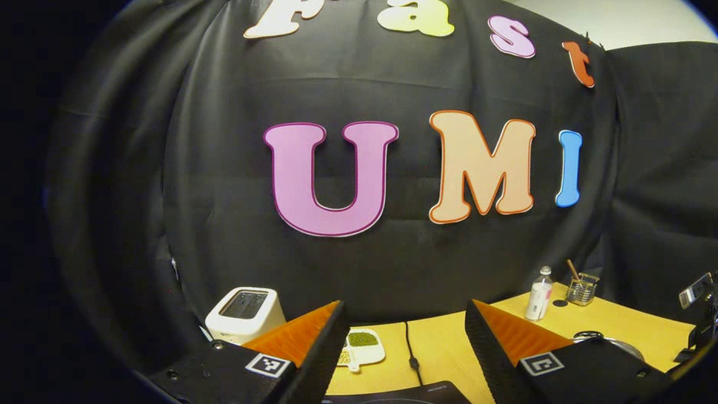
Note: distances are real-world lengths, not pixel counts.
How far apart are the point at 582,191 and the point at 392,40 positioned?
0.837 metres

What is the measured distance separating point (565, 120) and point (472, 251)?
23.22 inches

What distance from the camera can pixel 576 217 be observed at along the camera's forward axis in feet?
1.988

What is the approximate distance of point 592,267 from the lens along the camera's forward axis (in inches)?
25.89

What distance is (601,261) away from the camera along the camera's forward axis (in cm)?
65.3

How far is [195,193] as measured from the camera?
52.2cm

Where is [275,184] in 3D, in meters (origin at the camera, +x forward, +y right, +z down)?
(0.535, -0.190, -0.043)

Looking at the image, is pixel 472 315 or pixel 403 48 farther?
pixel 403 48

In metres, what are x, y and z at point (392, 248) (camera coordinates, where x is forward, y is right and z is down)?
(0.571, 0.076, 0.125)

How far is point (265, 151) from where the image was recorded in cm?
52.9

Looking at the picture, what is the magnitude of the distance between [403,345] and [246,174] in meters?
0.581

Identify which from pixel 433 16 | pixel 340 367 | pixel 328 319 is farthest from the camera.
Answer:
pixel 433 16

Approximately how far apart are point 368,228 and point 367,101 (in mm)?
331

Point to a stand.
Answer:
[706,297]

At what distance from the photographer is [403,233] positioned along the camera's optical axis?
56.7 cm

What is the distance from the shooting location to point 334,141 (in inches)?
20.90

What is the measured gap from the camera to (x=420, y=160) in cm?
54.4

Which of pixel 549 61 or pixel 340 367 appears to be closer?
pixel 340 367
